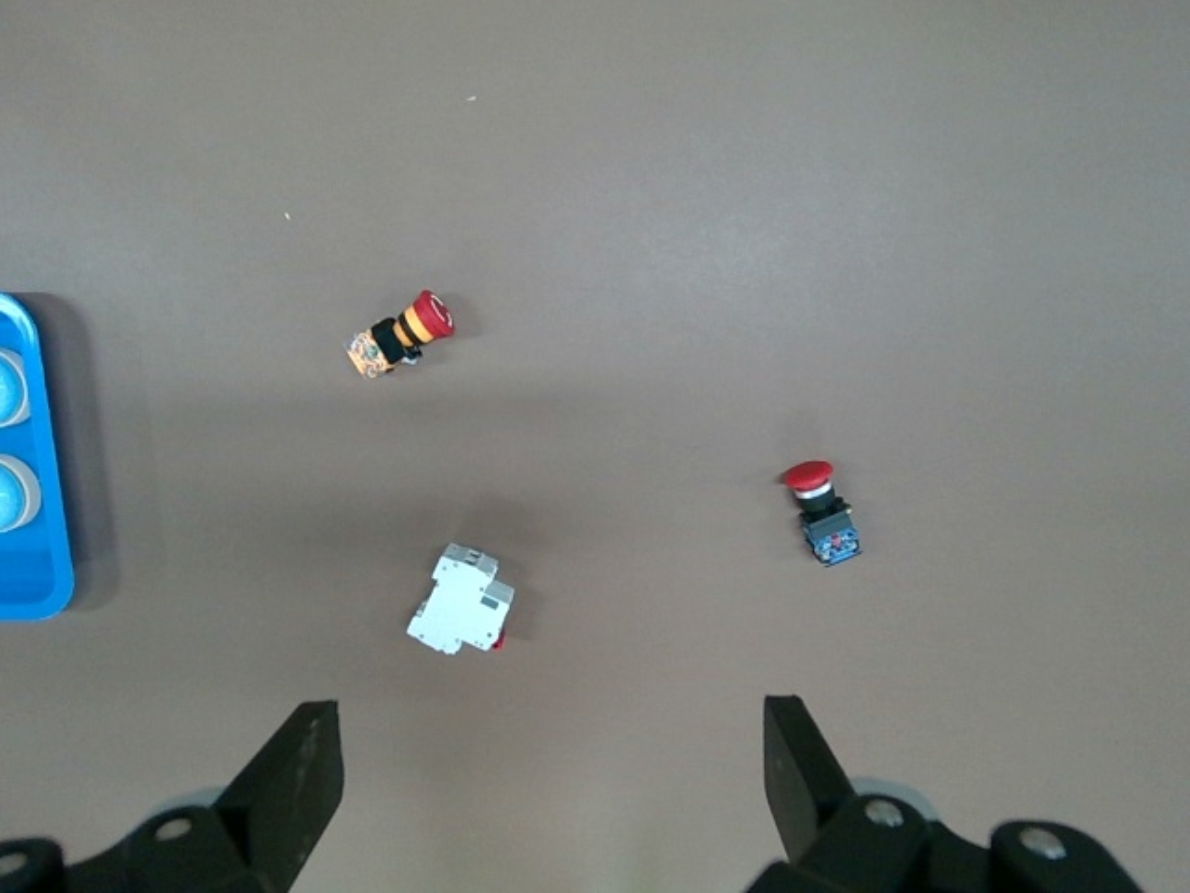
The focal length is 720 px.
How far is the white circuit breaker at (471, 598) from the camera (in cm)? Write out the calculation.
True size ≈ 8.3 cm
Edges: (447, 652), (490, 557)
Size in the image = sqrt((490 - 447)^2 + (652 - 557)^2) = 104 px
Depth = focal length * true size / size in the image = 720 * 8.3 / 104 = 57.5 cm
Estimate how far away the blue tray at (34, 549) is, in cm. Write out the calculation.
True size ≈ 23.3 cm
Edges: (37, 335), (37, 618)
Size in the image = 618 - 335 = 283 px
Depth = focal length * true size / size in the image = 720 * 23.3 / 283 = 59.3 cm
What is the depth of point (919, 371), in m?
0.561
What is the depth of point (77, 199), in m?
0.547
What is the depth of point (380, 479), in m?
0.585
